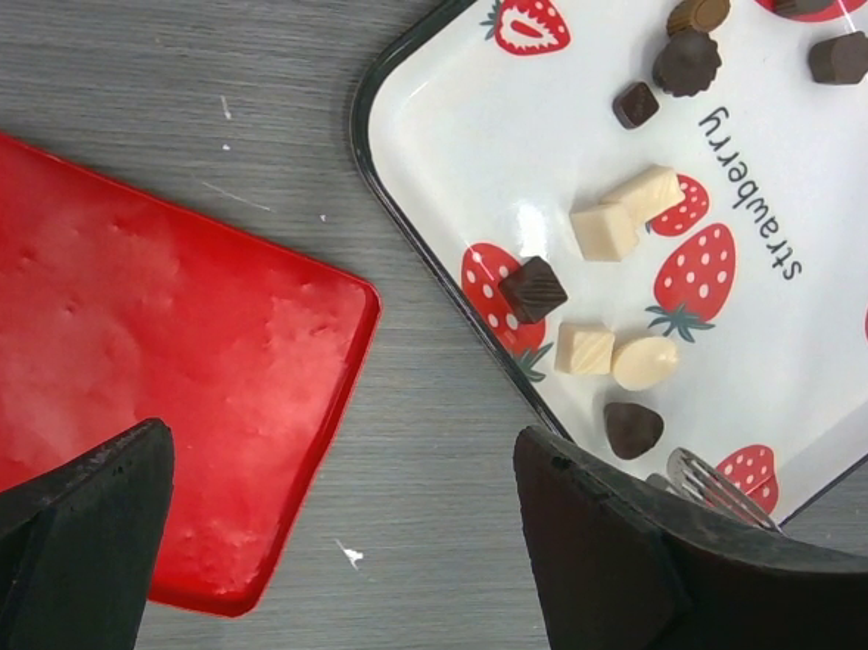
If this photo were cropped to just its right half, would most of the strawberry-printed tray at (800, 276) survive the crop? Yes.
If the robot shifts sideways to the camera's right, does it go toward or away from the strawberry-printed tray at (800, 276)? Toward.
